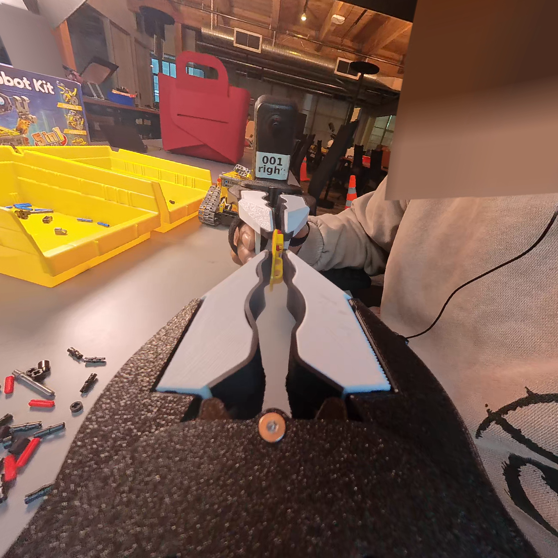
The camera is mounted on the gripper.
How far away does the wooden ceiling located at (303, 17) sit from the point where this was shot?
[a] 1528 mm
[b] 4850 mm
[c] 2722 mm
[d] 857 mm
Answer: [b]
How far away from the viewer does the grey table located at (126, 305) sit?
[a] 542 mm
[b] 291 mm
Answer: [b]
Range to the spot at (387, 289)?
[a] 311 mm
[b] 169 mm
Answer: [a]
